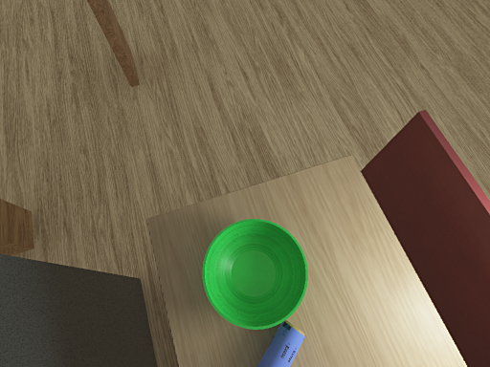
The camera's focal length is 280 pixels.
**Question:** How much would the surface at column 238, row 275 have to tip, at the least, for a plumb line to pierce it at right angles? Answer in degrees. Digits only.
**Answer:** 0

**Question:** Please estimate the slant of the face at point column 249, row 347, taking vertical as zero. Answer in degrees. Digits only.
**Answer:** 90

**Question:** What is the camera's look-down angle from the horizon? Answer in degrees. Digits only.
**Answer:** 68

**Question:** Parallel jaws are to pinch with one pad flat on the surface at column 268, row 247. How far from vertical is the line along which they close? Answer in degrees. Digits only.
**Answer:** 42

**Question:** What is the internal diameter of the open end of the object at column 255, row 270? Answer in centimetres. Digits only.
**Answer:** 20.9

